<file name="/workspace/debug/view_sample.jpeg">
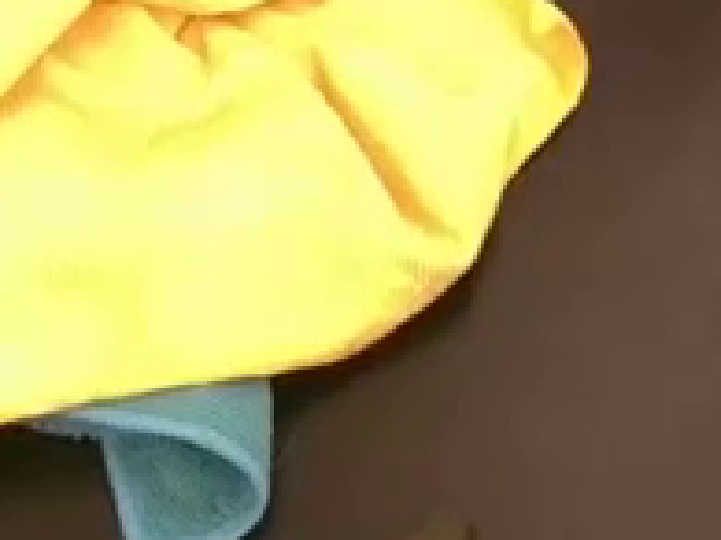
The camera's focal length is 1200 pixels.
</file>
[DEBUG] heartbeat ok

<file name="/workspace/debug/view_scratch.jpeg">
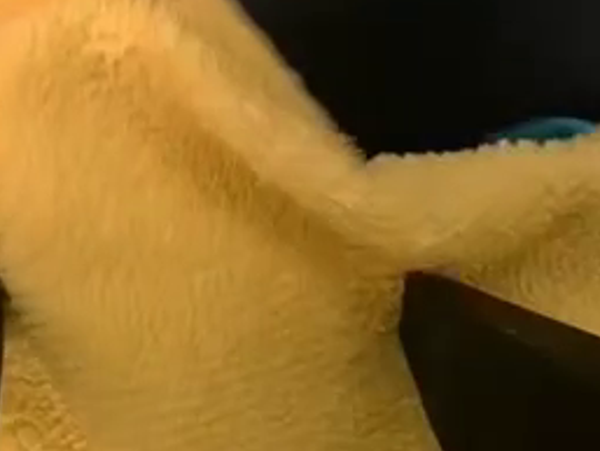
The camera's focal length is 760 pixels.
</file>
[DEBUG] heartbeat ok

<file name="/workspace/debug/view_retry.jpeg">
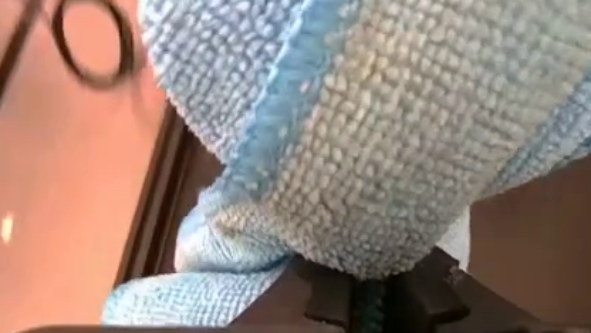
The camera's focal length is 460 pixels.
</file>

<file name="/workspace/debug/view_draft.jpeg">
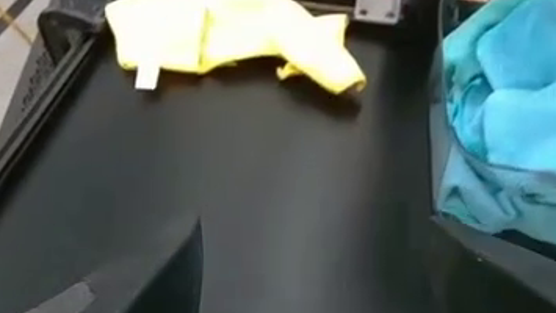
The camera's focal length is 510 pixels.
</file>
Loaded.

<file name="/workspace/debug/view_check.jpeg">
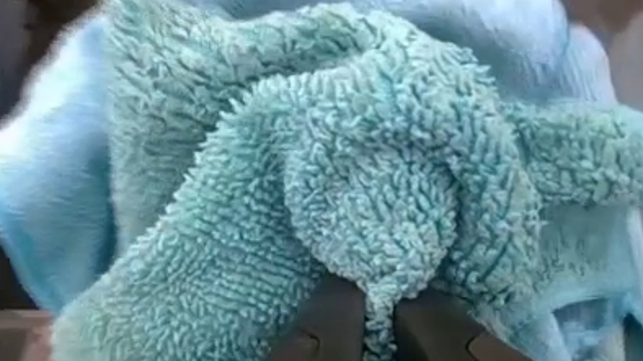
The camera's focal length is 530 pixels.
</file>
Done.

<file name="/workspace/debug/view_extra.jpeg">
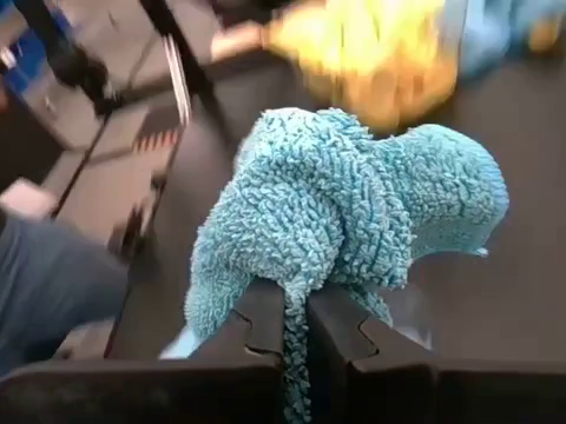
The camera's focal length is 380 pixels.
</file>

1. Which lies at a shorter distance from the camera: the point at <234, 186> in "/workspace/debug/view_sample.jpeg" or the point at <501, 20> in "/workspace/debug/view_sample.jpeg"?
point at <234, 186> in "/workspace/debug/view_sample.jpeg"
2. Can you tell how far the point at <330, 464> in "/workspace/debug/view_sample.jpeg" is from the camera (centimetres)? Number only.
32.8
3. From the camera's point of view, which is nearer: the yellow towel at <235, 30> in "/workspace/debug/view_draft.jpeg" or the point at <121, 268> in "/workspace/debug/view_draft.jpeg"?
point at <121, 268> in "/workspace/debug/view_draft.jpeg"
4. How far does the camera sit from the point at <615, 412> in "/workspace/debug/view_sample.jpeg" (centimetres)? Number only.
33.1
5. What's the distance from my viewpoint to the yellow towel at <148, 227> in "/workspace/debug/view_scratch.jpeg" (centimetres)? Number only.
10.7
